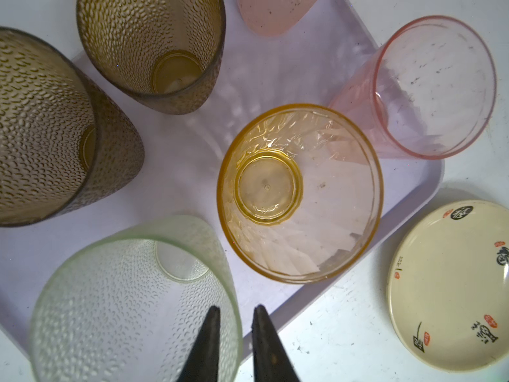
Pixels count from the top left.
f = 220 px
**A puck slides from the smooth pink tumbler at pixel <429, 93> horizontally toward the right border of the image. Will it go over the image's central vertical line?**
no

**Suppose a coordinate system puts the smooth pink tumbler at pixel <429, 93> at a higher x than the dimpled brown tumbler at pixel <153, 44>. Toward which image side, left or right, does x increase?**
right

**Counting pixel columns from the left edge, does the dimpled brown tumbler at pixel <153, 44> come after the middle column?**
no

